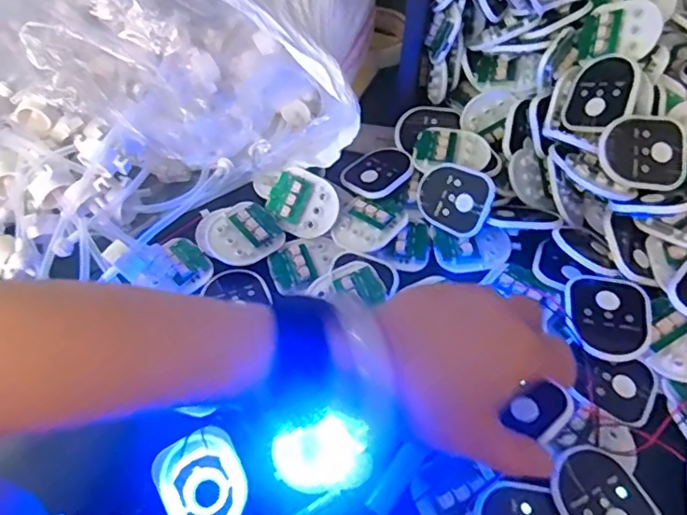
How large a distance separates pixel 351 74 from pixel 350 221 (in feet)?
0.45

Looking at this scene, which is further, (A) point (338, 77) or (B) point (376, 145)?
(B) point (376, 145)

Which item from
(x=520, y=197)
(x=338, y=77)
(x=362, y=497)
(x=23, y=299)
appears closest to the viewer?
(x=23, y=299)

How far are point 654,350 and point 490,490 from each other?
0.14 m

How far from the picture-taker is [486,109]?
455mm

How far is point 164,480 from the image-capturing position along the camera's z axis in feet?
1.07

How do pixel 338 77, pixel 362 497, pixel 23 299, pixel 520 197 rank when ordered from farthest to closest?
1. pixel 520 197
2. pixel 338 77
3. pixel 362 497
4. pixel 23 299

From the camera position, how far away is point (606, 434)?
1.193 feet

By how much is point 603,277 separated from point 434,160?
143 mm

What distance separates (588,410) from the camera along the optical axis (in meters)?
0.36

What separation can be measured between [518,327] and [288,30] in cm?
25.2

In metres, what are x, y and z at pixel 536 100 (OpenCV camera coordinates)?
(0.147, -0.123, 0.432)

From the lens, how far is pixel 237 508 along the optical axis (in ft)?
1.07

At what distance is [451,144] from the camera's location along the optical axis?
17.55 inches

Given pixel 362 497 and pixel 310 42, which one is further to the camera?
pixel 310 42

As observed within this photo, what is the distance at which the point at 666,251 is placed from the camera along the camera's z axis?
0.40m

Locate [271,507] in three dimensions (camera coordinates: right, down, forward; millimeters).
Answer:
(-43, 141, 327)

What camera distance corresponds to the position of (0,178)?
1.262 feet

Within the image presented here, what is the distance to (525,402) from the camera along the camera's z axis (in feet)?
1.04

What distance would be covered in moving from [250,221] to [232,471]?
17.3 centimetres

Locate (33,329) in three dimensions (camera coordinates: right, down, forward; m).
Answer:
(-0.131, 0.030, 0.224)

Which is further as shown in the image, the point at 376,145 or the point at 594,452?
the point at 376,145

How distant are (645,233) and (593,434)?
0.15 metres
